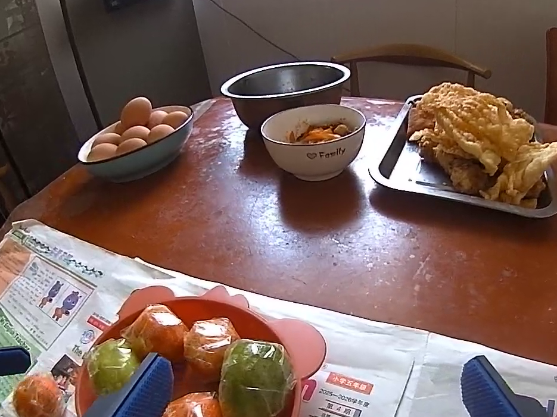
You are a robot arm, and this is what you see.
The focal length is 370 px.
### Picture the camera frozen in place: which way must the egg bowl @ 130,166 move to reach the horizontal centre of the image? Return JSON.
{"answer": "right"}

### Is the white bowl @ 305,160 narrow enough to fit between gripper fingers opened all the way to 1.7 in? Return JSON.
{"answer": false}

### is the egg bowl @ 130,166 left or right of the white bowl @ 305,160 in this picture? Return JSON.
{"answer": "left"}

